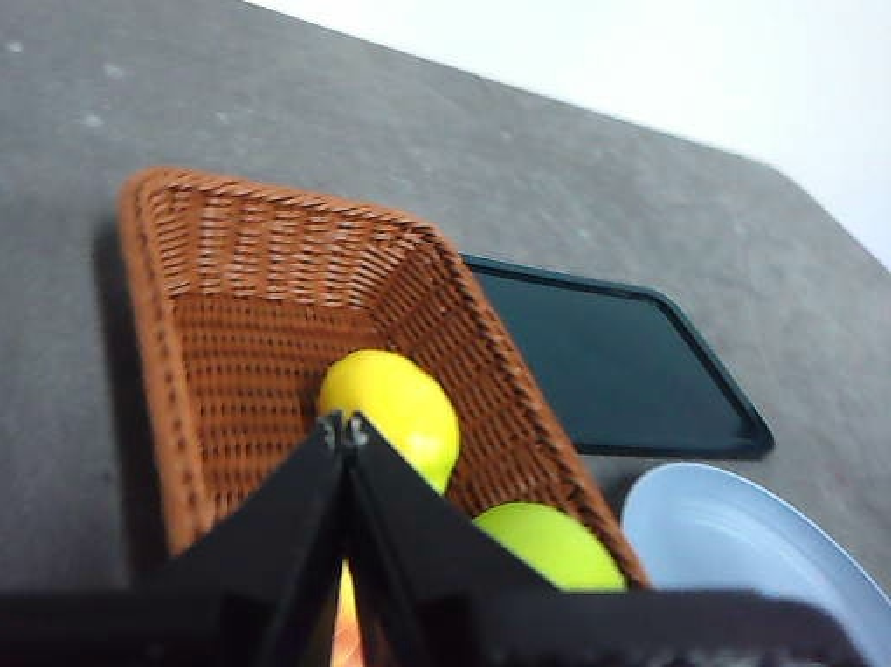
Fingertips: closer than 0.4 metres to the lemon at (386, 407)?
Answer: Yes.
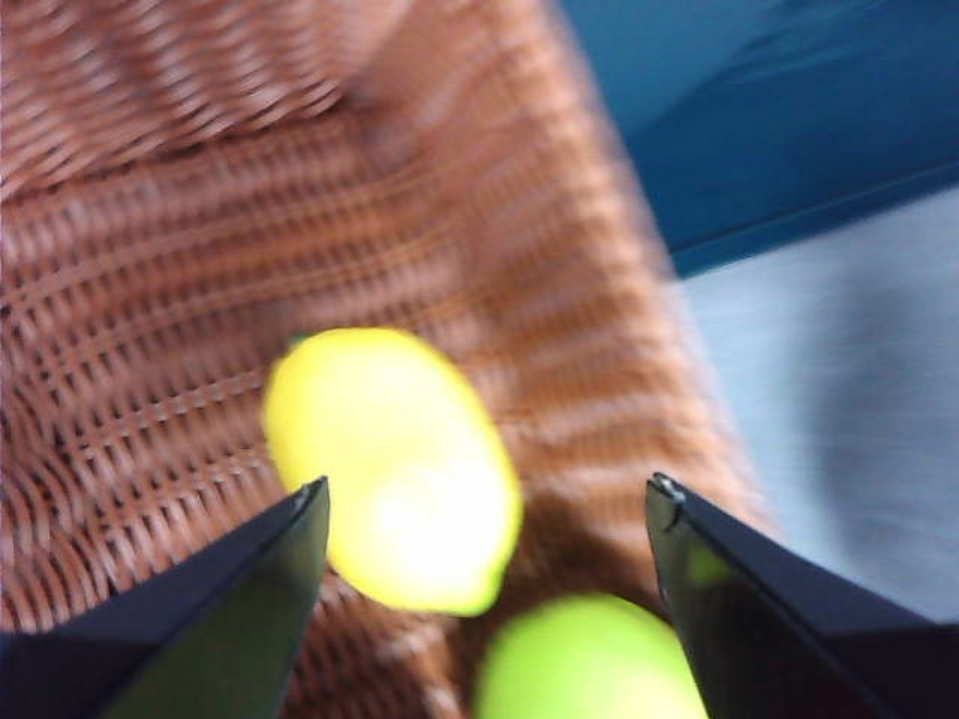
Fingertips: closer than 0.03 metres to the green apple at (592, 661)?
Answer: No.
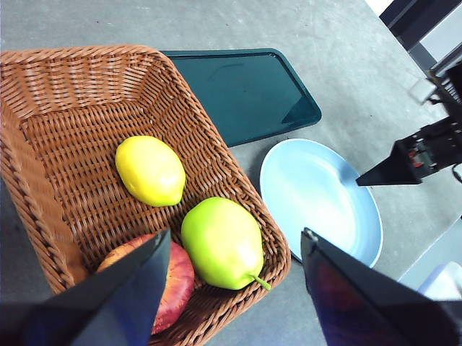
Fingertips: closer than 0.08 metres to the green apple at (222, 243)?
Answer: No.
